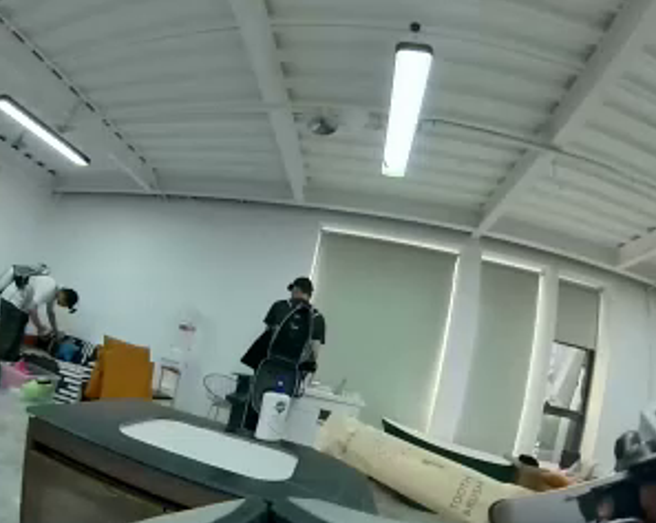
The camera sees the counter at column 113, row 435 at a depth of 0.59 metres.
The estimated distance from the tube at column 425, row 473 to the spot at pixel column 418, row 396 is 3.38 metres.
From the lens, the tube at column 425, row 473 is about 0.25 metres away.
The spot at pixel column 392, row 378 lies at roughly 3.34 metres from the camera.
